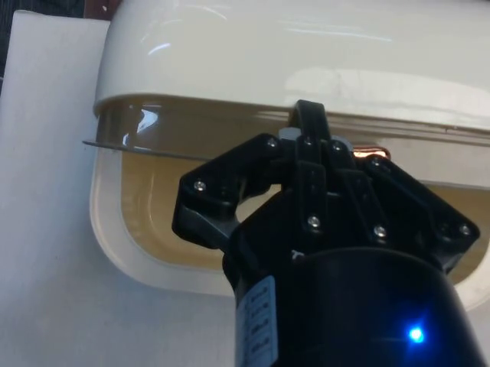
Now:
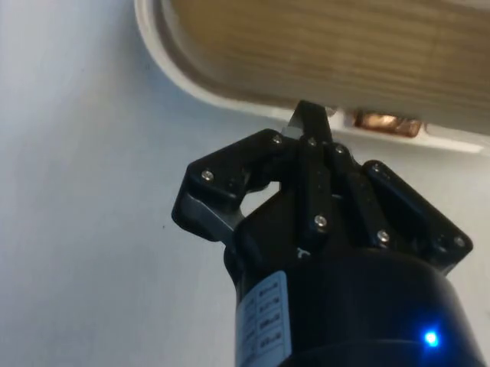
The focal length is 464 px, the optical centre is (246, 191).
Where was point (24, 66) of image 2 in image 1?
[3, 253]
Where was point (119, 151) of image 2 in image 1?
[83, 320]
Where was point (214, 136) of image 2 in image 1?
[170, 301]
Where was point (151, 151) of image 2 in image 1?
[113, 318]
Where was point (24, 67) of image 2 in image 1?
[2, 253]
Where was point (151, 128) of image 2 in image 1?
[113, 297]
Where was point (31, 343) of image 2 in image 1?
out of view
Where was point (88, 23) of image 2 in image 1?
[59, 213]
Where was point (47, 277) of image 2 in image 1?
out of view
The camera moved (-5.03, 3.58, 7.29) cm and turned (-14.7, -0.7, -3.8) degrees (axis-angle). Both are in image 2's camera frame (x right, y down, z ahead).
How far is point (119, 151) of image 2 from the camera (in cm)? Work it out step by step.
In image 1: (83, 320)
Lens distortion: small
Without the rotation = (83, 320) rotated by (14.7, 0.7, 3.8) degrees = (91, 187)
Parallax in y = 187 - 151 = 36 px
Pixels from centre = 187 - 191 = -4 px
Depth = (focal length * move down - pixels from centre * move ahead) / parallax = (464 * 3.58 - (-4) * 7.29) / 36 = (1661.12 - (-29.16)) / 36 = 1690.28 / 36 = 47.0 cm
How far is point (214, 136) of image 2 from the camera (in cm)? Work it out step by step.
In image 1: (170, 301)
Lens distortion: small
Without the rotation = (170, 301) rotated by (14.7, 0.7, 3.8) degrees = (175, 175)
Parallax in x = 175 - 214 = -39 px
Pixels from centre = 175 - 246 = -71 px
Depth = (focal length * move right - pixels from centre * move ahead) / parallax = (464 * (-5.03) - (-71) * 7.29) / (-39) = (-2333.92 - (-517.59)) / (-39) = -1816.33 / (-39) = 46.6 cm
